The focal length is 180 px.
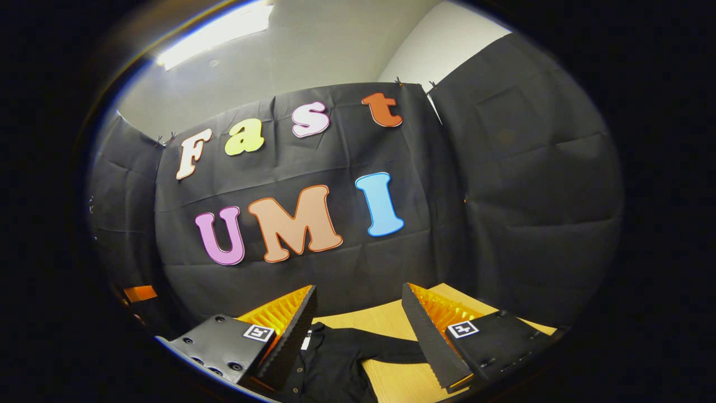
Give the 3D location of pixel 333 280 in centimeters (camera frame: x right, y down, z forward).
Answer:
(-8.2, 29.7, 75.5)

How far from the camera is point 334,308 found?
2.456 ft

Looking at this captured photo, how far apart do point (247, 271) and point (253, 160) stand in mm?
587

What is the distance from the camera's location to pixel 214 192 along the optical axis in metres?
0.702

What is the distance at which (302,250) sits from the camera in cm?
74.6

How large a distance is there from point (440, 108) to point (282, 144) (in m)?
0.957

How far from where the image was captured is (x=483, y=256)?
33.05 inches

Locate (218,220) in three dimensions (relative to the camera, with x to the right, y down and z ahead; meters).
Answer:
(-0.635, 0.008, 0.703)

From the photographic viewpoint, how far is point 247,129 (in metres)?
0.744

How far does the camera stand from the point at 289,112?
2.565 ft

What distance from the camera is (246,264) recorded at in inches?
28.04

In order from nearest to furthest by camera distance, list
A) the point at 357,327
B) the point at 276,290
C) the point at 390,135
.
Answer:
the point at 357,327, the point at 276,290, the point at 390,135

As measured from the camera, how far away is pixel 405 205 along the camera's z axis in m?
0.816

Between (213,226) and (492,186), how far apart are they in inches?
54.45

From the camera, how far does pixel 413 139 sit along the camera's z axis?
2.787 feet

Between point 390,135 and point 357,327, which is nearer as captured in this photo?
point 357,327

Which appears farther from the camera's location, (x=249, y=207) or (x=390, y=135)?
(x=390, y=135)

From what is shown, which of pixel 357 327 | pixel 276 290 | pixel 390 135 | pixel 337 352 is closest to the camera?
pixel 337 352

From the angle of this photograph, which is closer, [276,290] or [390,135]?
[276,290]

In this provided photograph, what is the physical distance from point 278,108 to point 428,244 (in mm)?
1117

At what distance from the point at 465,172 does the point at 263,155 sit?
1055mm

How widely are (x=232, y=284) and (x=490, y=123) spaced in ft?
5.058

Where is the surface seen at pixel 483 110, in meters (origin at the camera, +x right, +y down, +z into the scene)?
(0.667, -0.628, 0.597)
